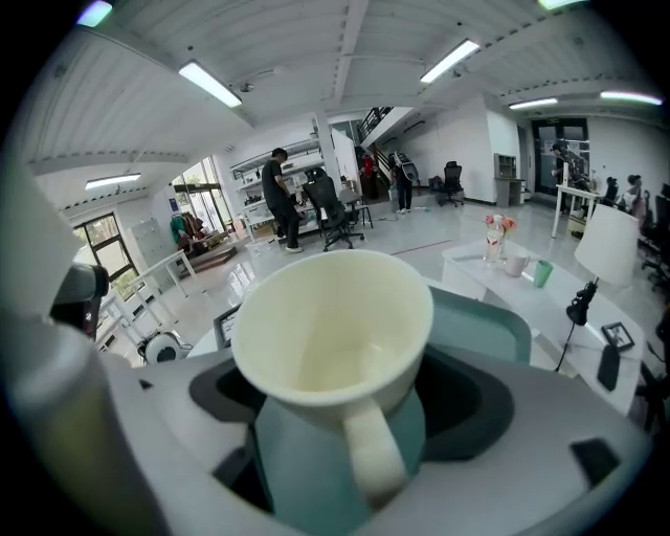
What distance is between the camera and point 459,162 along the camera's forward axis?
3156mm

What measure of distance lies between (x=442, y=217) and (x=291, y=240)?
2.81 m

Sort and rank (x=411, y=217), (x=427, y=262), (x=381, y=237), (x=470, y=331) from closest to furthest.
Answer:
(x=470, y=331), (x=427, y=262), (x=381, y=237), (x=411, y=217)

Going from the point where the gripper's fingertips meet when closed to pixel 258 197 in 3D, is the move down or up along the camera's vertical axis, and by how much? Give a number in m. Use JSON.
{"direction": "up", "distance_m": 1.468}

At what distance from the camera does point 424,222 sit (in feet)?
8.45

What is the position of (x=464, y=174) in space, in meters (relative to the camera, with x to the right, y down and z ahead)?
(3.258, -2.390, 3.171)

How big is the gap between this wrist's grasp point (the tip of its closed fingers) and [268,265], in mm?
2617

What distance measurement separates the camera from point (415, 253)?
1.70m

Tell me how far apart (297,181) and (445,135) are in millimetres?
4184

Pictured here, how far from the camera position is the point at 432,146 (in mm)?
3652

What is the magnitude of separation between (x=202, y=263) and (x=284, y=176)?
3.16 m

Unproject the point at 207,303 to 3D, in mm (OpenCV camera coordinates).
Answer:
(-1865, 535, 1813)

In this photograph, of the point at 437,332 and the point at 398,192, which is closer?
the point at 437,332

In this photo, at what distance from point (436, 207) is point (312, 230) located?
302.1 centimetres

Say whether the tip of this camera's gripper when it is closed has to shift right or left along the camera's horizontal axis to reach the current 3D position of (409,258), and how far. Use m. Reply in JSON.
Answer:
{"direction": "right", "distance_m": 0.774}

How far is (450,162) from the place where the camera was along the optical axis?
2998mm

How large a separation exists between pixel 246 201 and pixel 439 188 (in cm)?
473.5

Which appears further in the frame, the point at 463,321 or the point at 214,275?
the point at 214,275

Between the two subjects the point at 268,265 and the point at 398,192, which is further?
the point at 398,192

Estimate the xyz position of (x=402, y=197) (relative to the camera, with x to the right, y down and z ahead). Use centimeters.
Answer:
(140.7, -153.3, 327.4)

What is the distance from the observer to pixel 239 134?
8.292ft

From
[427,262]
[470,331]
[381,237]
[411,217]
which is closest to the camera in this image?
[470,331]

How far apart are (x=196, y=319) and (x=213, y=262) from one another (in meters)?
2.38

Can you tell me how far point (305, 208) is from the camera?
3128mm

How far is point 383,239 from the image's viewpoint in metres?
2.27

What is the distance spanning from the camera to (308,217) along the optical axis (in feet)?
12.37

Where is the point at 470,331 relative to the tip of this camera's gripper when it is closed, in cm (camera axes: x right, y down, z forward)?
(15.8, 2.4, 3.8)
